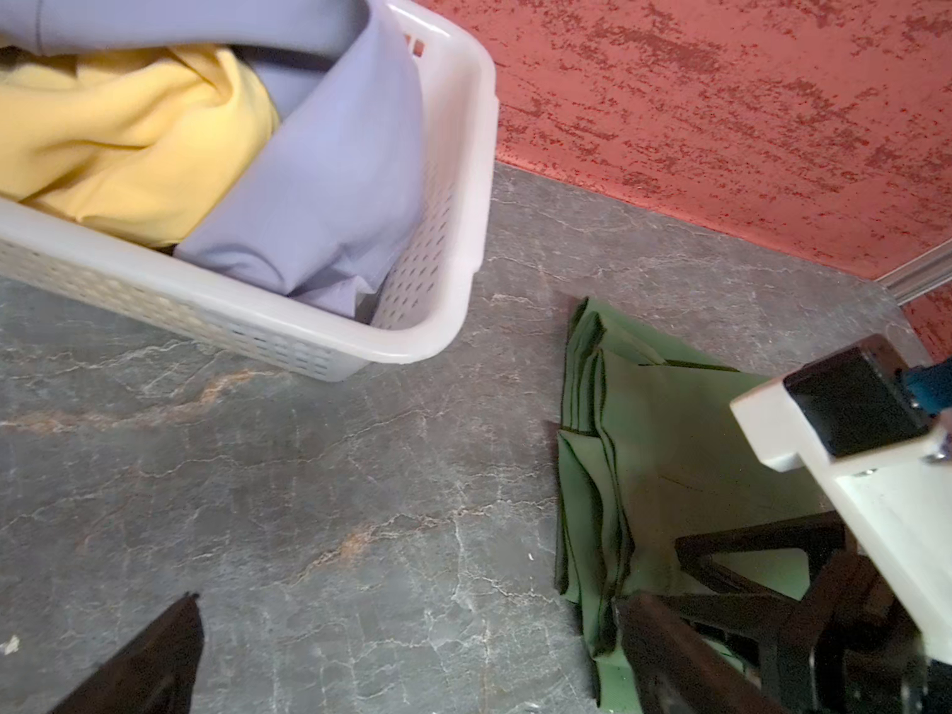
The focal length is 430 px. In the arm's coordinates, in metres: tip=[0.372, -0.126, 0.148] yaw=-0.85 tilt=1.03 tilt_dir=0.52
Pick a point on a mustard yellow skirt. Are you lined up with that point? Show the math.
Mustard yellow skirt: pixel (74, 132)
Spot straight below the gripper: (323, 630)
Error right in the image: about -0.123 m
Error up in the image: about 0.144 m
Image right, in the arm's axes = (cos(yaw), sin(yaw)) = (cos(-0.85), sin(-0.85)) = (0.660, -0.751)
Image up, in the arm's axes = (-sin(yaw), cos(yaw)) = (0.751, 0.660)
Move = error right * image right + error up * image up = -0.123 * (0.660, -0.751) + 0.144 * (0.751, 0.660) = (0.027, 0.187) m
Target = tip + move = (0.372, -0.126) + (0.027, 0.187) = (0.399, 0.061) m
Length of the move = sqrt(0.027^2 + 0.187^2) = 0.189 m
Lined up (within 0.02 m)? 0.189 >= 0.02, so no
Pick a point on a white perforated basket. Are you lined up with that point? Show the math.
White perforated basket: pixel (461, 196)
Spot straight below the gripper: (323, 630)
Error right in the image: about 0.035 m
Error up in the image: about 0.182 m
Image right, in the arm's axes = (cos(yaw), sin(yaw)) = (cos(-0.85), sin(-0.85)) = (0.660, -0.751)
Image up, in the arm's axes = (-sin(yaw), cos(yaw)) = (0.751, 0.660)
Move = error right * image right + error up * image up = 0.035 * (0.660, -0.751) + 0.182 * (0.751, 0.660) = (0.160, 0.094) m
Target = tip + move = (0.372, -0.126) + (0.160, 0.094) = (0.532, -0.032) m
Length of the move = sqrt(0.160^2 + 0.094^2) = 0.186 m
Lined up (within 0.02 m)? 0.186 >= 0.02, so no
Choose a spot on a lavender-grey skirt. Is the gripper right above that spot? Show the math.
Lavender-grey skirt: pixel (336, 196)
Spot straight below the gripper: (323, 630)
Error right in the image: about -0.028 m, ignoring height (the point only appears right of the landing spot because of the viewpoint)
Error up in the image: about 0.142 m
Image right, in the arm's axes = (cos(yaw), sin(yaw)) = (cos(-0.85), sin(-0.85)) = (0.660, -0.751)
Image up, in the arm's axes = (-sin(yaw), cos(yaw)) = (0.751, 0.660)
Move = error right * image right + error up * image up = -0.028 * (0.660, -0.751) + 0.142 * (0.751, 0.660) = (0.088, 0.115) m
Target = tip + move = (0.372, -0.126) + (0.088, 0.115) = (0.460, -0.011) m
Length of the move = sqrt(0.088^2 + 0.115^2) = 0.145 m
Lined up (within 0.02 m)? 0.145 >= 0.02, so no
